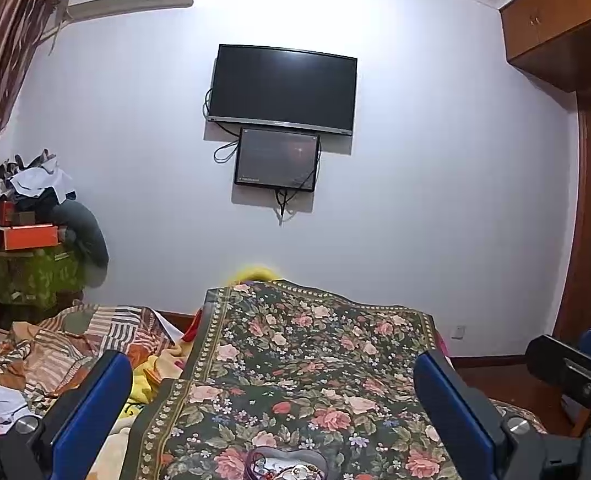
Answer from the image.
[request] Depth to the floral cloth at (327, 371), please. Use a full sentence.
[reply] Measured from the camera, the floral cloth at (327, 371) is 68 centimeters away.
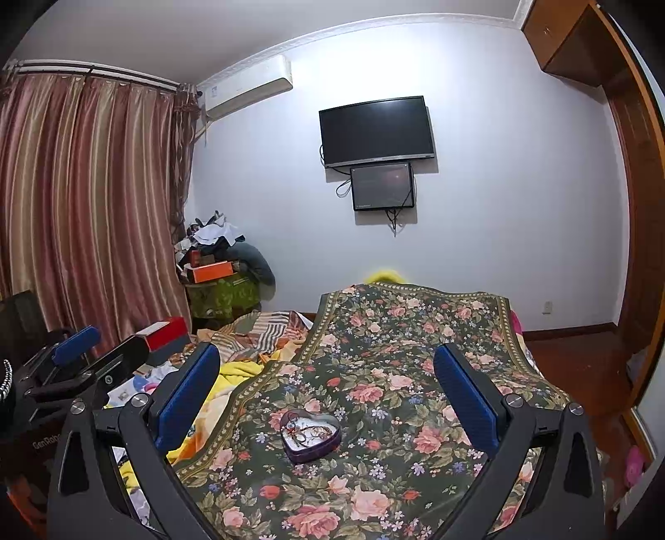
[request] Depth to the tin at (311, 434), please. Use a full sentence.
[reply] Measured from the camera, the tin at (311, 434) is 36 centimeters away.
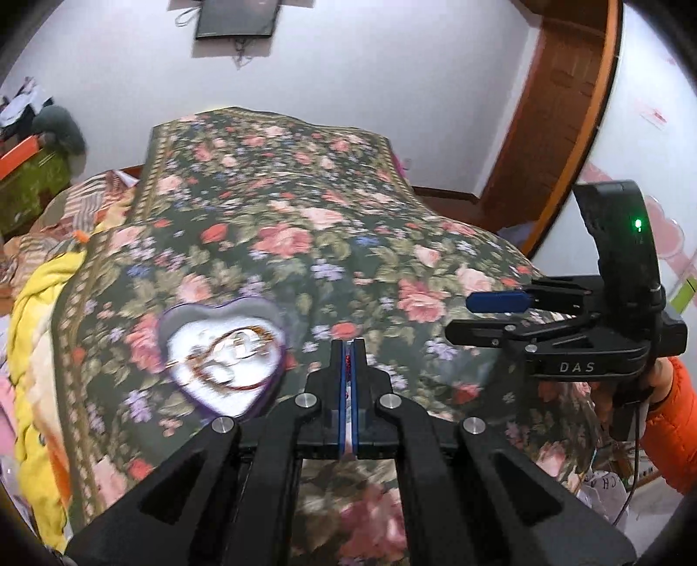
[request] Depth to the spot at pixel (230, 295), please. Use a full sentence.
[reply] Measured from the camera, the spot at pixel (230, 295) is 23 centimeters away.
